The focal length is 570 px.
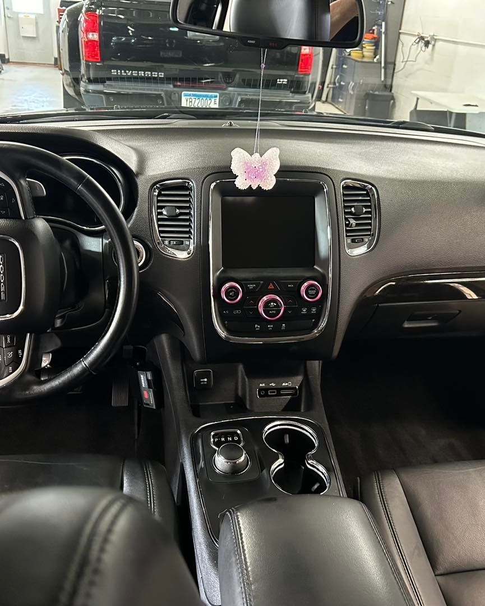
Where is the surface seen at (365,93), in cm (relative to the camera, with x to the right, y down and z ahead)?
(98, -166, 456)

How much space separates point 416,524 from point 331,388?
47.3 inches

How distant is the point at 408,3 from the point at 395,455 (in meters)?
4.59

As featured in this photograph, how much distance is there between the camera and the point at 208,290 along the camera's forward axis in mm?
1433

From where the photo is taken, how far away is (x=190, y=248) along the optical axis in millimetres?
1419

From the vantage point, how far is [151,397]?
1.73m

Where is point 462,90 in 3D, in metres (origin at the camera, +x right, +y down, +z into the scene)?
(2.01, -1.94, 5.23)

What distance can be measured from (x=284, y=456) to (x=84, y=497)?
112 centimetres

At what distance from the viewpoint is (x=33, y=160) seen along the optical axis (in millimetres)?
1053

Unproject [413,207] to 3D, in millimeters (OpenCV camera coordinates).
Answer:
(459, -256, 1534)

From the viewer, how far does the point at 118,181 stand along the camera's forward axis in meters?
1.41

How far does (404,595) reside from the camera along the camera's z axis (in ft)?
2.26

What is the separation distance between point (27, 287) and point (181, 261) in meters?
0.43

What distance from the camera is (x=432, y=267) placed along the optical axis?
1.59 m

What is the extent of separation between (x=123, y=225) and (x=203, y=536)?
69cm

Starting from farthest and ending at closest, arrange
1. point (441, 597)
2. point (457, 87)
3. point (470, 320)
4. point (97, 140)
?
point (457, 87) > point (470, 320) > point (97, 140) > point (441, 597)

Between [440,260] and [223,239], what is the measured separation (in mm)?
627

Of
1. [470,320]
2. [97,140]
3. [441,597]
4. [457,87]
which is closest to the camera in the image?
[441,597]

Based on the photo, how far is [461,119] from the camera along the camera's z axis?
12.0ft

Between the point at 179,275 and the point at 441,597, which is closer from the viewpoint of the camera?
the point at 441,597

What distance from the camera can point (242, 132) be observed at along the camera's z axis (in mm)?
1569
